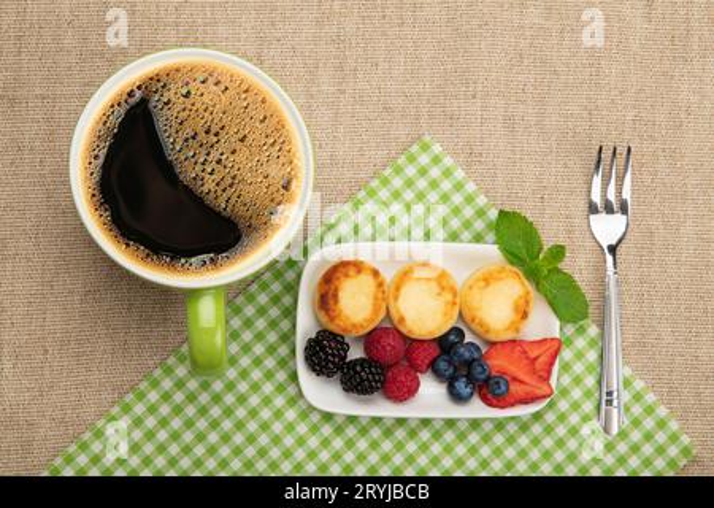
range the green ceramic mug near (216, 280) to the golden brown pancake near (422, 300) - 115 mm
the mint sprig near (540, 265) depth value - 709 mm
measured depth of the silver fork near (611, 327) - 724 mm
the green checkered napkin near (349, 443) ↔ the silver fork near (611, 327) distance - 148 mm
d(the mint sprig near (540, 265), the white rectangular plate near (429, 384)) - 83 mm
direct distance point (465, 272)–point (245, 100) - 150 mm
point (587, 259) ↔ point (491, 7) distance - 144 mm
